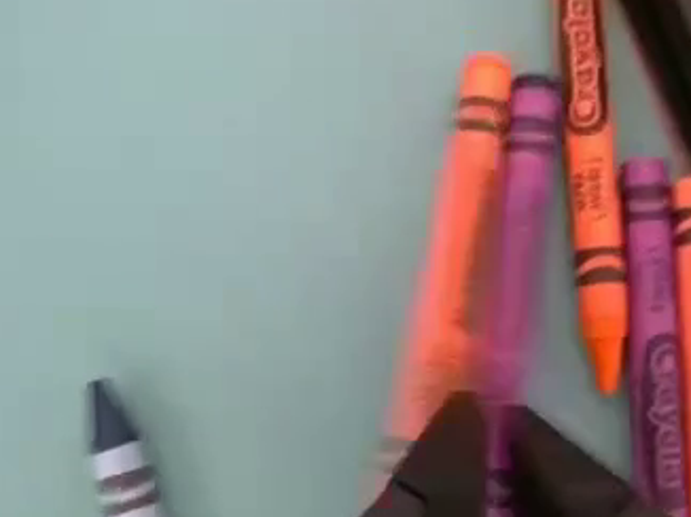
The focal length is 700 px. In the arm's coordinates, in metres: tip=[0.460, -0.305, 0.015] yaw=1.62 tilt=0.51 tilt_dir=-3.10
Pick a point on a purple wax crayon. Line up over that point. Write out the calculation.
Purple wax crayon: at (518, 251)
Where the gripper would land: (493, 436)
Error right in the image ≈ 0.003 m
Error up in the image ≈ 0.028 m
Image right, in the arm's axes = (cos(yaw), sin(yaw)) = (cos(1.62), sin(1.62)) = (-0.049, 0.999)
Image up, in the arm's axes = (-sin(yaw), cos(yaw)) = (-0.999, -0.049)
Move = error right · image right + error up · image up = 0.003 · (-0.049, 0.999) + 0.028 · (-0.999, -0.049) = (-0.028, 0.002) m
Goal = tip + move = (0.460, -0.305) + (-0.028, 0.002) = (0.432, -0.303) m
Length of the move = √((-0.028)² + 0.002²) = 0.028 m
Already lined up (within 0.02 m)? 0.028 ≥ 0.02, so no
